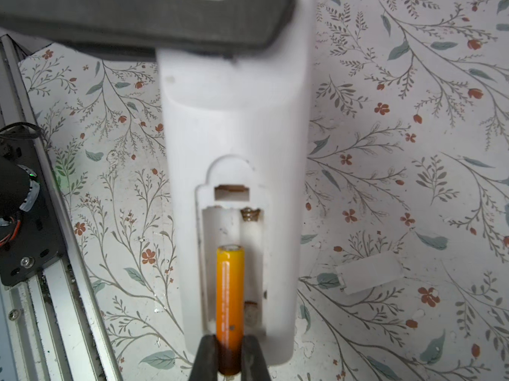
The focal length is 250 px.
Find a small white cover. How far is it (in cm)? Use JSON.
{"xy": [369, 272], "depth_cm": 23.5}
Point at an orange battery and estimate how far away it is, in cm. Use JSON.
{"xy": [230, 288], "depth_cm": 8.8}
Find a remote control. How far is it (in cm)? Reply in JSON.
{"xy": [235, 116], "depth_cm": 7.7}
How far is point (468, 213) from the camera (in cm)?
25.0
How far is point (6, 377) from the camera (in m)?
0.245
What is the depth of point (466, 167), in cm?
26.6
